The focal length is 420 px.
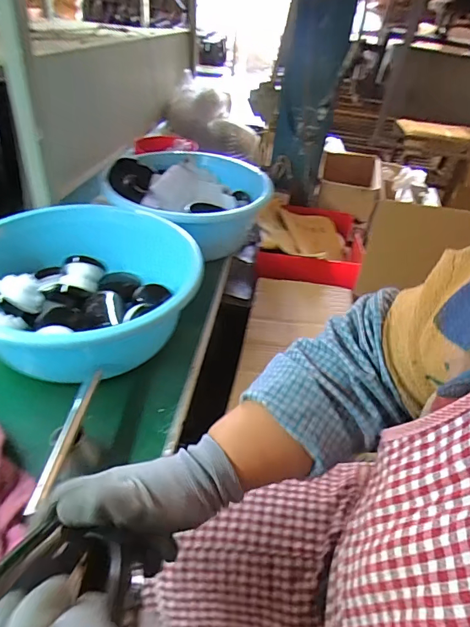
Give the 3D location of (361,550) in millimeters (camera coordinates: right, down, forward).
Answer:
(81, 152, 273)

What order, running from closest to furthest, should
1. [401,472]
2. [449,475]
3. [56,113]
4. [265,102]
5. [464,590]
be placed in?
[464,590]
[449,475]
[401,472]
[265,102]
[56,113]

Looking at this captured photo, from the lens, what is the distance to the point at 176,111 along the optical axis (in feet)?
4.90

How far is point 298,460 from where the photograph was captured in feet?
1.11

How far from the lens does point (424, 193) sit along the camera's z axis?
1445mm

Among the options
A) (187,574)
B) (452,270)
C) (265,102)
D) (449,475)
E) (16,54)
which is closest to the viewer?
(449,475)

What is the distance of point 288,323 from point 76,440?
446 mm

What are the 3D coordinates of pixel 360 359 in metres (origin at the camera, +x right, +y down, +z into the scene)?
(0.103, 0.038, 0.349)

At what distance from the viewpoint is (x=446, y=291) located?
0.30 m

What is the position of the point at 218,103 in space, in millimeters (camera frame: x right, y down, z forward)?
(-56, -722, 1460)

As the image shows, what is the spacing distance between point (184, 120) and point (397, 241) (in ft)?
3.27

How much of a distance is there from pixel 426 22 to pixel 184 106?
0.78 metres

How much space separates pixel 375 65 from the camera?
1.08 metres

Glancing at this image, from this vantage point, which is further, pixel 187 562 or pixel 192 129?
pixel 192 129

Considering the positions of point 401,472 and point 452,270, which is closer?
point 401,472

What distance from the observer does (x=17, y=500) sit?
19.15 inches

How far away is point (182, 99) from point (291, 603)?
1.49 m

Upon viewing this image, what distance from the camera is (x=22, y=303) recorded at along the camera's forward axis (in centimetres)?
62.4

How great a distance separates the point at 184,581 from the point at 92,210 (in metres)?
0.62

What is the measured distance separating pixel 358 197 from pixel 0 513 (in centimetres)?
113.4

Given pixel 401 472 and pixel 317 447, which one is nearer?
pixel 401 472

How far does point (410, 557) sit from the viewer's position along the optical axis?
230mm

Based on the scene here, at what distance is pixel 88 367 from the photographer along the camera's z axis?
0.58 m
